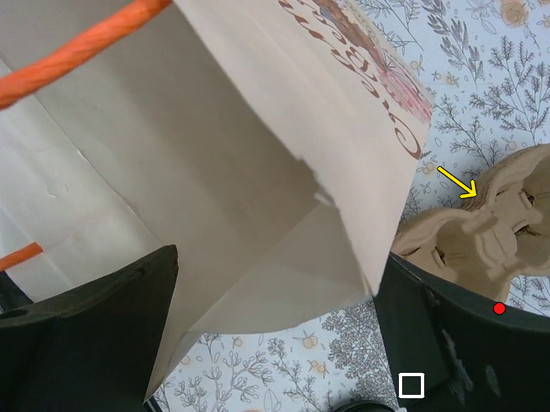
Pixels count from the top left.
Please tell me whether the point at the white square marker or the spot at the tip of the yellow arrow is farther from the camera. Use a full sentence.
Given the point at the white square marker and the spot at the tip of the yellow arrow, the farther one from the lens is the spot at the tip of the yellow arrow.

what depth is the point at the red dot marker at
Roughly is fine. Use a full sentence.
The estimated depth of the point at the red dot marker from the camera is 3 in.

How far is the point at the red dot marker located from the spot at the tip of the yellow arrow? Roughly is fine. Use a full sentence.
A straight line from the point at the red dot marker to the spot at the tip of the yellow arrow would be 10 in long.

